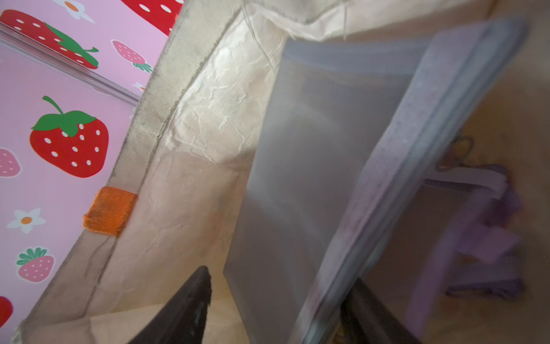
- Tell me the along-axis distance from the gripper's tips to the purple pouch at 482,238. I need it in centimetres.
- 2.2 cm.
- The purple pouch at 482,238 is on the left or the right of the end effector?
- It's right for the purple pouch at 482,238.
